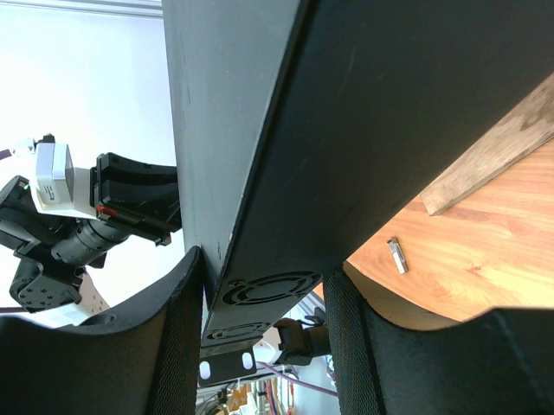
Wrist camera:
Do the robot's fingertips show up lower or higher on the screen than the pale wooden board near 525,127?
lower
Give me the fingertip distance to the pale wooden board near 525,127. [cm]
29.2
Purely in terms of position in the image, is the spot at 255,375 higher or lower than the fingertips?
lower
